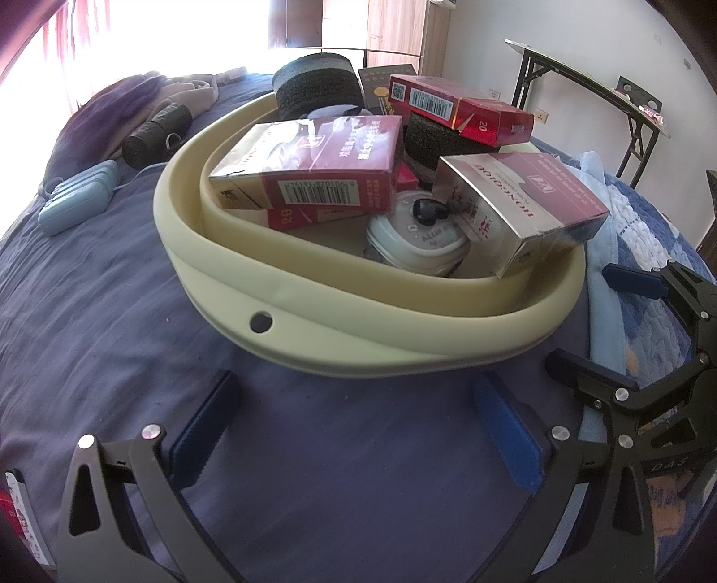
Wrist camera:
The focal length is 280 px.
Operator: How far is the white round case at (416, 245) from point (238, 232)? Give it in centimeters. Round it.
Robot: about 6 cm
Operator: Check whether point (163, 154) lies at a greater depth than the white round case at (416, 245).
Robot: yes
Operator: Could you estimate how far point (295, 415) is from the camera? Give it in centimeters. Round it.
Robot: about 10 cm
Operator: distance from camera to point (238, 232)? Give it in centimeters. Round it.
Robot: about 9 cm
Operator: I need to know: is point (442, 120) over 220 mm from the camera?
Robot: no
